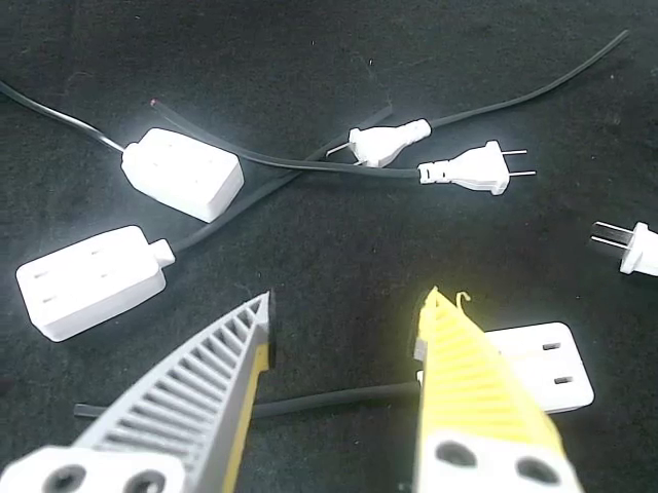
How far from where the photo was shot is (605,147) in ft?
0.75

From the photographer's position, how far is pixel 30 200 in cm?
22.2

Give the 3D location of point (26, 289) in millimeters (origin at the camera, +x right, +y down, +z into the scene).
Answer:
(-108, 19, 174)

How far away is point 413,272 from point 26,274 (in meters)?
0.15

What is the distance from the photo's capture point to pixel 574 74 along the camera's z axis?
0.25 metres

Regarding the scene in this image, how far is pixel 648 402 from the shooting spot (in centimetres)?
17.0

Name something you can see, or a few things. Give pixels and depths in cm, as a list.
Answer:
- outlet block (544, 362): 16.1 cm

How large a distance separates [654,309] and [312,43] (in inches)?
8.51

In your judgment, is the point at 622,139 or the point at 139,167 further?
the point at 622,139

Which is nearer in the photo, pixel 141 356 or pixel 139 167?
pixel 141 356

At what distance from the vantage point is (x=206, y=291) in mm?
197

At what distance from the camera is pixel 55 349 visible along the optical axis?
0.19 m

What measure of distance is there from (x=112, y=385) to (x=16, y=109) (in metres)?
0.17

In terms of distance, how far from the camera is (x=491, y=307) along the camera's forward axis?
19.0 cm

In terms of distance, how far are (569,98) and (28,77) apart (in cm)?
29.7

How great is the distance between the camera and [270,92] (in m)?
0.26

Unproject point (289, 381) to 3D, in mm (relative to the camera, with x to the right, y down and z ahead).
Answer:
(-10, 54, 178)

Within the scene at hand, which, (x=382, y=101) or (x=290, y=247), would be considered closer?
(x=290, y=247)
